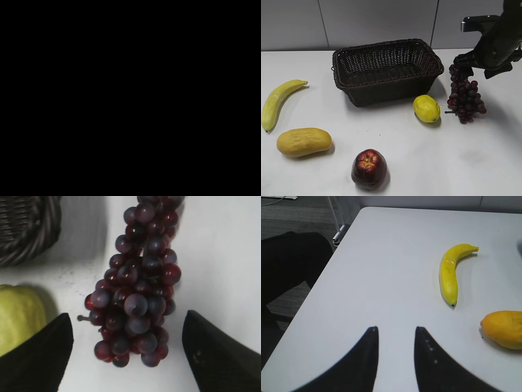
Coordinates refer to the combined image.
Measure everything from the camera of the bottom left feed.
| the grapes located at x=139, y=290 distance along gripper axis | 45 mm. |
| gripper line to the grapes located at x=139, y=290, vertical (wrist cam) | Up by 4 mm. |
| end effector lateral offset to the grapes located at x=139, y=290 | Right by 8 mm. |
